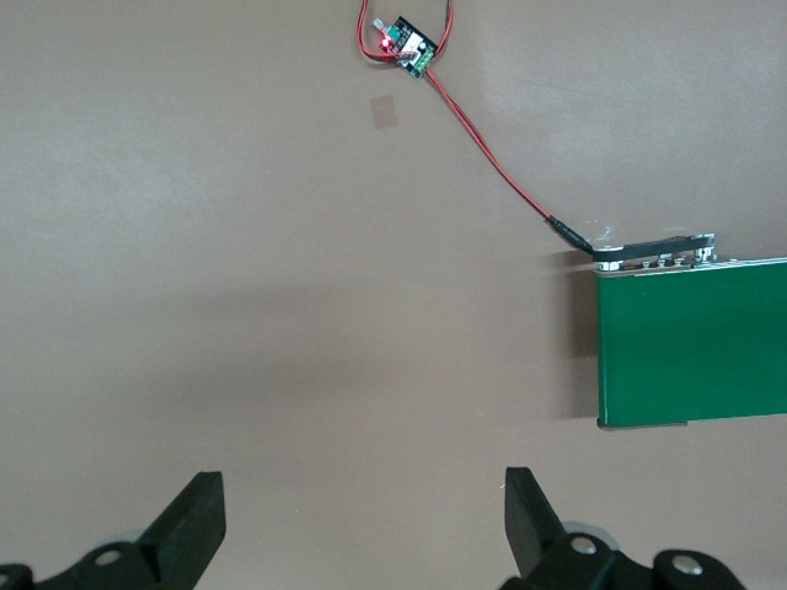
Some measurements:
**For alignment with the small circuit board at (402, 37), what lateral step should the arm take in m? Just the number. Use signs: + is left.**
-0.015

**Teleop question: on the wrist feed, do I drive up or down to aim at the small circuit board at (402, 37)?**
up

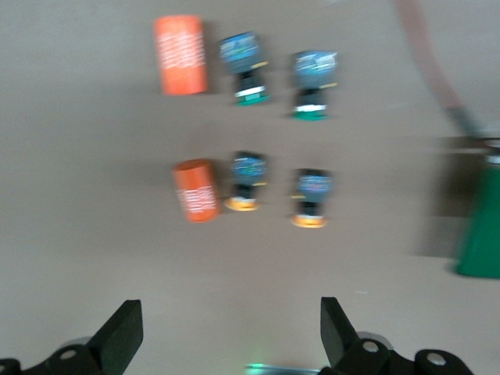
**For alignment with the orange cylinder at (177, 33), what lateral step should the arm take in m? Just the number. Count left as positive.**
0.072

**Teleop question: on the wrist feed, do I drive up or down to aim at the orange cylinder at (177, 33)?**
up

